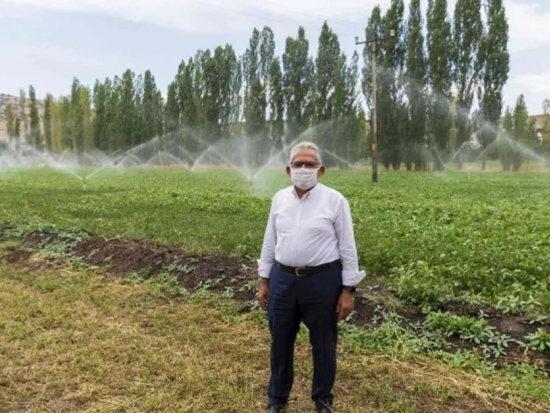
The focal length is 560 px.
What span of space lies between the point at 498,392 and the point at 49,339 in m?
3.62

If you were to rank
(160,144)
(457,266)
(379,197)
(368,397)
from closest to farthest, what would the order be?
1. (368,397)
2. (457,266)
3. (379,197)
4. (160,144)

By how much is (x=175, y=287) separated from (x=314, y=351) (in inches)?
131

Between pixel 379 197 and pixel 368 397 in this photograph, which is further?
pixel 379 197

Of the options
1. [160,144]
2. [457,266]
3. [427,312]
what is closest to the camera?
[427,312]

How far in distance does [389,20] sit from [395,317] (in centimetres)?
3850

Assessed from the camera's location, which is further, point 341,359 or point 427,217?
point 427,217

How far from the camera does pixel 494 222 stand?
9.56 meters

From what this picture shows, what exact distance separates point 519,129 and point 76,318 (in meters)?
50.4

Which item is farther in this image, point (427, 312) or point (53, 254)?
point (53, 254)

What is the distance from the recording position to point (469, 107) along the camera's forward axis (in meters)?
38.7

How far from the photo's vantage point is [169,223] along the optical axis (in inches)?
425

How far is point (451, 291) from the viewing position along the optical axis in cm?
536

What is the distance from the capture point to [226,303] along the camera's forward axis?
18.9 ft

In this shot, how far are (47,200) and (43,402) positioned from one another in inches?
526

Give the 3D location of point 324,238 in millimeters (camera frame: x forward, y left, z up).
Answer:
(3253, -291, -186)

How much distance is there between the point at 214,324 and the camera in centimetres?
521

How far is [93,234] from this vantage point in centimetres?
982

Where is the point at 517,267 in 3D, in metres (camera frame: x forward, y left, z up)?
(6.16, -2.74, -0.69)

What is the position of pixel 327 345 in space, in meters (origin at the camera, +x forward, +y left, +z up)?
(3.37, -0.32, -0.84)

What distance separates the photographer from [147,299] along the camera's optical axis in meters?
6.15

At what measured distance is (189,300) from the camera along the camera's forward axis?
6.02 metres

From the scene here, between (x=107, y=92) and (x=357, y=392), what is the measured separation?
191 feet
